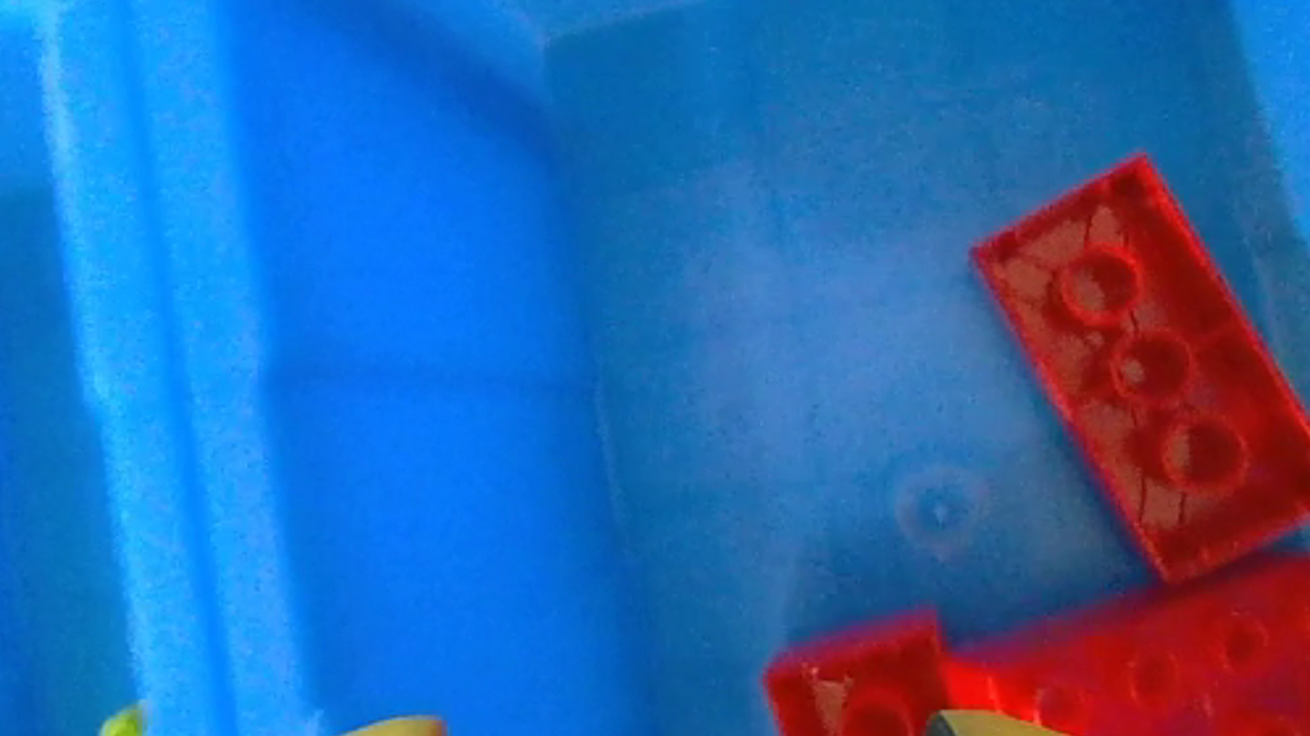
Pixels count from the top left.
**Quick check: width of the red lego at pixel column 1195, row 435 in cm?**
Maybe 3.2 centimetres.

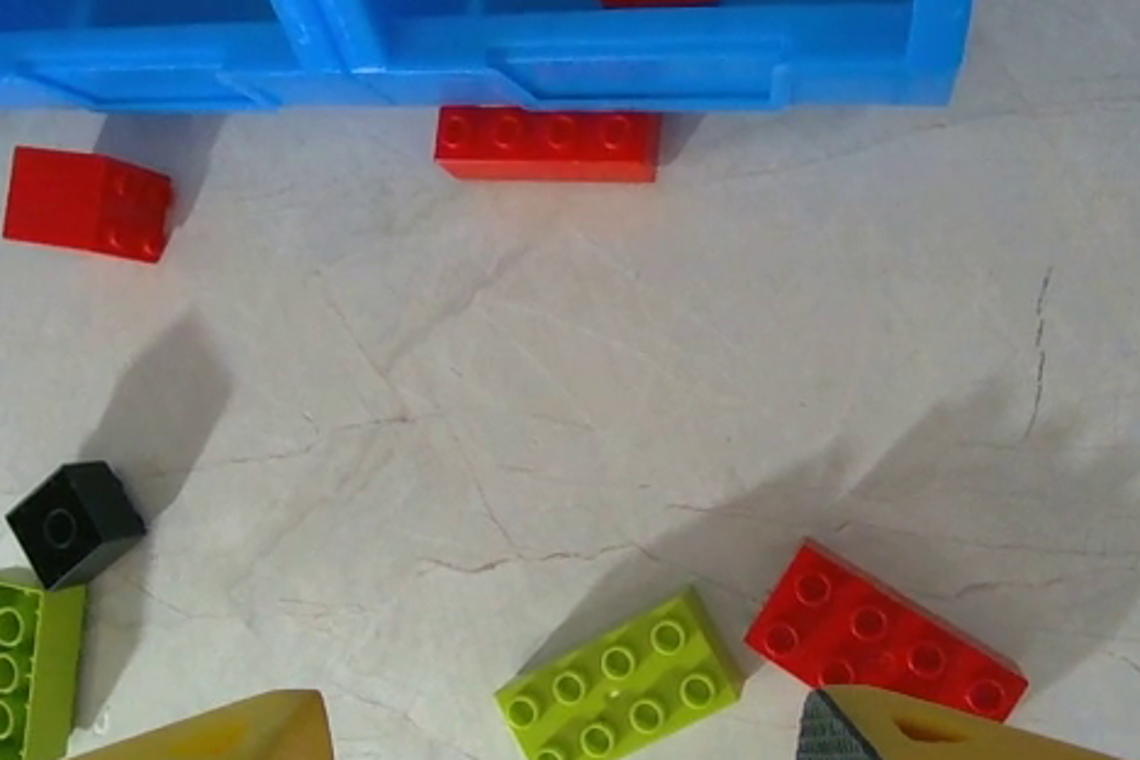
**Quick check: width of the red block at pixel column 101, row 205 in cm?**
Maybe 3.1 centimetres.

